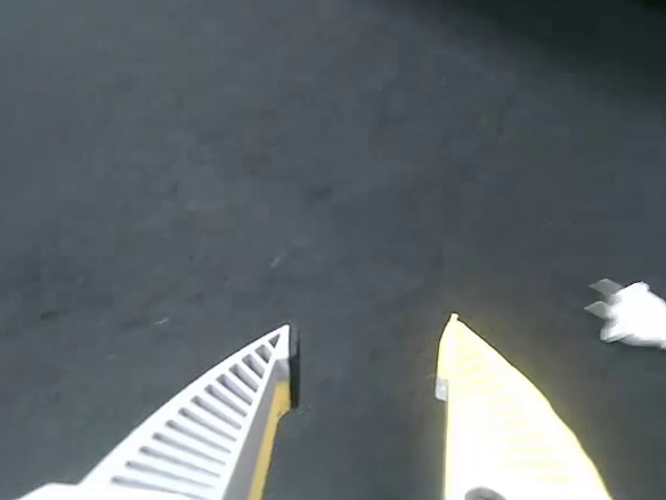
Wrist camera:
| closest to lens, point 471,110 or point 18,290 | point 18,290 |
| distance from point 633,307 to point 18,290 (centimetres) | 25.5 |
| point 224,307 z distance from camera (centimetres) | 21.3 |
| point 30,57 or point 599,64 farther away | point 599,64 |
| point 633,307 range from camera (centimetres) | 22.7 |
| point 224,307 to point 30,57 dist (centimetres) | 17.6 |
